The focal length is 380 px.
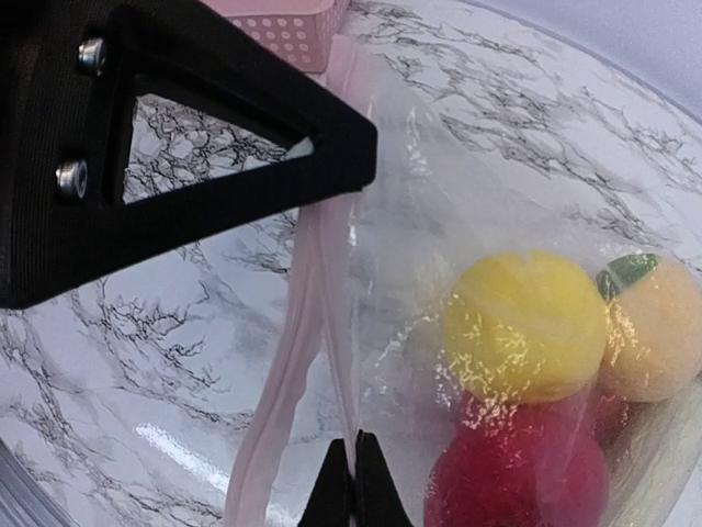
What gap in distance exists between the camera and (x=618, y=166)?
303 mm

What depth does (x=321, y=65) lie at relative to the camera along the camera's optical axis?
33.7 cm

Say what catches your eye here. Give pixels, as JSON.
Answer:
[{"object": "yellow ball", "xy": [521, 323]}, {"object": "orange fruit", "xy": [657, 331]}]

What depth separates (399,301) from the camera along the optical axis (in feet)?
0.91

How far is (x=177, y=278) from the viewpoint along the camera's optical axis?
294 millimetres

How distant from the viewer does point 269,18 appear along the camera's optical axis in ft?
0.92

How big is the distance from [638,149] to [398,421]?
36.8 cm

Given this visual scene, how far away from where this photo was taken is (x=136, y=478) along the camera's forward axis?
241 mm

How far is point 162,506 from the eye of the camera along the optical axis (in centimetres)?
23.3

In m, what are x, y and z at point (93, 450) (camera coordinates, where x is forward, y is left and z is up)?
(0.248, 0.215, -0.164)

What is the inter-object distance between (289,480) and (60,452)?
0.722ft

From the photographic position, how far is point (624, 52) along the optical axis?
1.128ft

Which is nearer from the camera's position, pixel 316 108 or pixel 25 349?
pixel 316 108

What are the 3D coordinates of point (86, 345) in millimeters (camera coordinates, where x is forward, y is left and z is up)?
(279, 230, -76)

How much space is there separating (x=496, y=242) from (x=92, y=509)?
0.42m

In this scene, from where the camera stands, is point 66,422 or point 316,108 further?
point 66,422

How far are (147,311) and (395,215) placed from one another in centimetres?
22.0

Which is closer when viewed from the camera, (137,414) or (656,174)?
(137,414)
